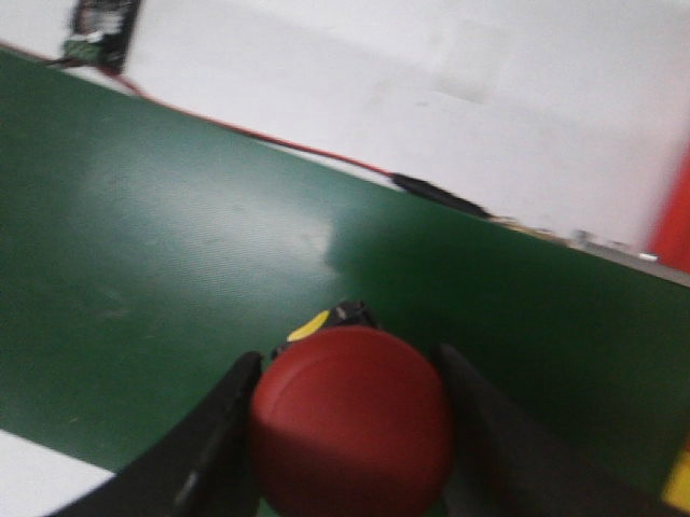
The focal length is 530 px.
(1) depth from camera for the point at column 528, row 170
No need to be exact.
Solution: About 28 centimeters
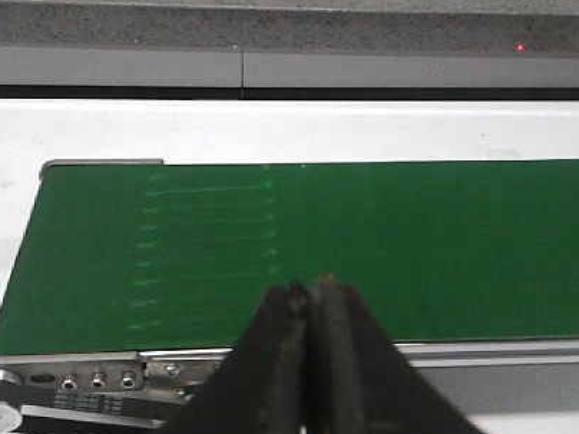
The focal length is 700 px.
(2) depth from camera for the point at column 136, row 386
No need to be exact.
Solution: About 37 centimeters
